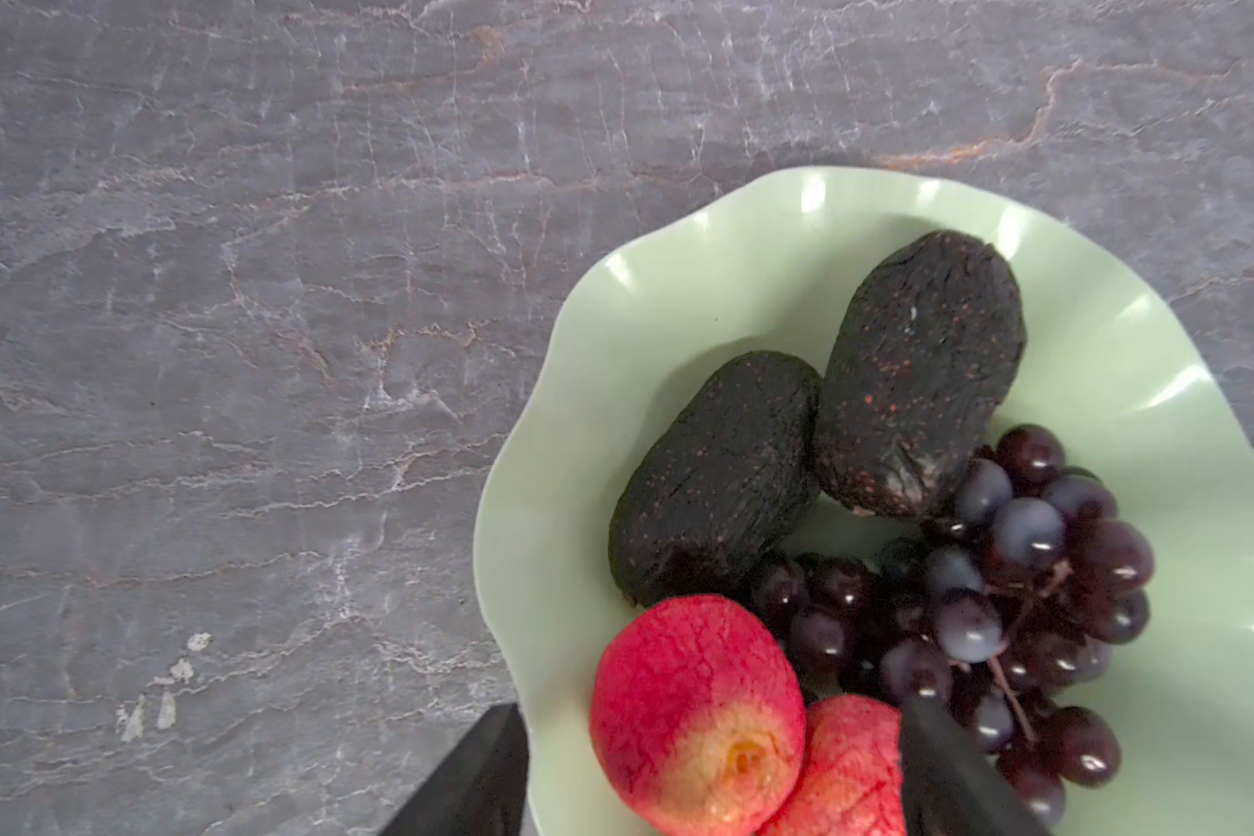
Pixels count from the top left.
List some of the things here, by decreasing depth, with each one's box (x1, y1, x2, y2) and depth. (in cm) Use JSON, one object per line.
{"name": "black avocado", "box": [608, 350, 821, 606], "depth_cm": 17.1}
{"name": "dark grape bunch", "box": [744, 424, 1154, 824], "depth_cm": 17.0}
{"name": "black avocado", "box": [813, 231, 1027, 517], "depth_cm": 15.7}

